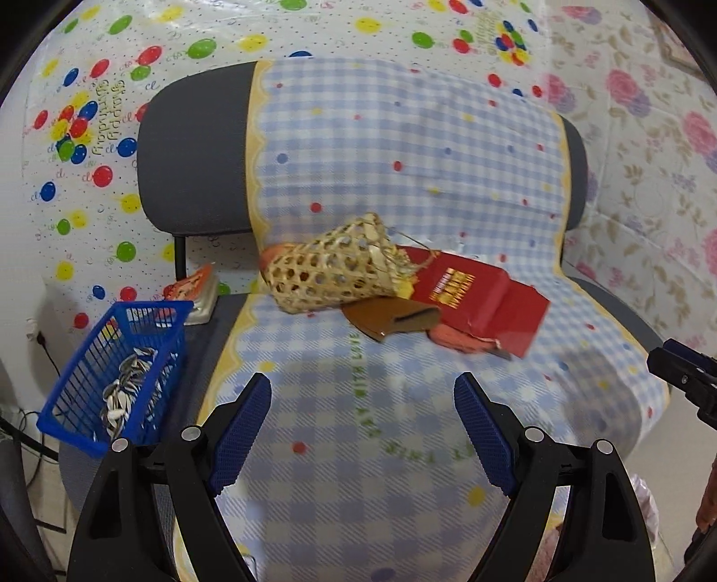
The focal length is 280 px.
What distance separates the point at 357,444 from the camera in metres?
0.177

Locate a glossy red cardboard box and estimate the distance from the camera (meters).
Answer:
(480, 298), 0.248 meters

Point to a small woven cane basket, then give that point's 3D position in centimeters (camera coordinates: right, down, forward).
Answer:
(332, 273), at (-2.8, -3.0, 26.6)

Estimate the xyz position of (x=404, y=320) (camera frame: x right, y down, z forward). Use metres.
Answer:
(0.042, 0.015, 0.264)

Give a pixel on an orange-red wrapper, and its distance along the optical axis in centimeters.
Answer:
[462, 343], 24.1 centimeters

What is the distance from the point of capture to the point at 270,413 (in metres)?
0.200

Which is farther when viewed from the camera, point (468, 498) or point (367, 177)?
point (367, 177)

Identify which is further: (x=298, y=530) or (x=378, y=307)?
(x=378, y=307)

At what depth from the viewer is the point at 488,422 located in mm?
78

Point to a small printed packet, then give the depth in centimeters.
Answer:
(195, 291), 30.5 centimeters

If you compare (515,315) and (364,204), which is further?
(364,204)

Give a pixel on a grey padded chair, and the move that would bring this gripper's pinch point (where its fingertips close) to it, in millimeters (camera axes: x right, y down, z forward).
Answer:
(193, 152), offset (-234, -248, 160)

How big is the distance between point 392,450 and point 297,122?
0.386 metres

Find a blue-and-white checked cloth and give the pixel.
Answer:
(403, 148)

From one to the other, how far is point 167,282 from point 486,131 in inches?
26.03

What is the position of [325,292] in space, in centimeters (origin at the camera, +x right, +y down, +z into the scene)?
(-3.7, -1.3, 28.2)

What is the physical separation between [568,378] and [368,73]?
18.36 inches

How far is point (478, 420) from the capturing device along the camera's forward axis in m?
0.086

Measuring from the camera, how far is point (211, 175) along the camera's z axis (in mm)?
310

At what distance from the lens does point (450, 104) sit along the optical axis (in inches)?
13.00

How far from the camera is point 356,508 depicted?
0.138 m

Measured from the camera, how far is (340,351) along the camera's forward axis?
263 mm

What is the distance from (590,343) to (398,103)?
0.426 metres
